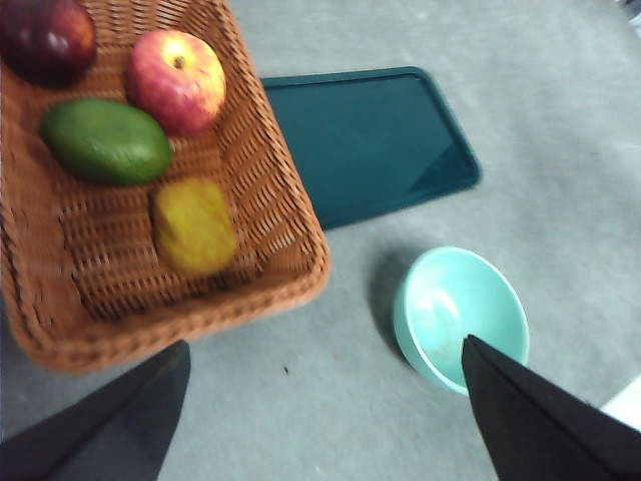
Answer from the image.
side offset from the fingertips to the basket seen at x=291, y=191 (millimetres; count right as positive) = -28
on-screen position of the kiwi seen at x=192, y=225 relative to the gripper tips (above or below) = above
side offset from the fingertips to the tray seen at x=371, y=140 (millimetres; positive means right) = 44
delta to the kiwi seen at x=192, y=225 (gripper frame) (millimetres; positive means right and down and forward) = [-93, 28, 188]
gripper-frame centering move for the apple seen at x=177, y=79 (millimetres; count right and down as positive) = [-108, -65]
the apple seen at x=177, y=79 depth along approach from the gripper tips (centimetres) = 23.8
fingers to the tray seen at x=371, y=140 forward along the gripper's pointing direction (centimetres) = 37.8
